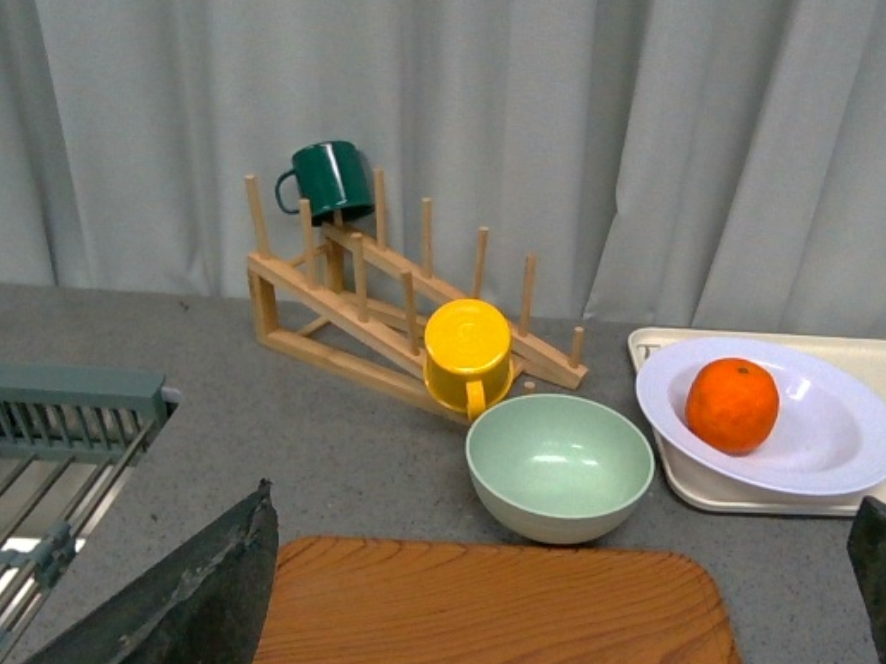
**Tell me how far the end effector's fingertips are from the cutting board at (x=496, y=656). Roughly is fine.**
Distance is 34 centimeters.

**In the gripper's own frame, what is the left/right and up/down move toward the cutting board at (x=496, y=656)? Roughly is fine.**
Move the gripper 1 centimeter to the left and 28 centimeters down.

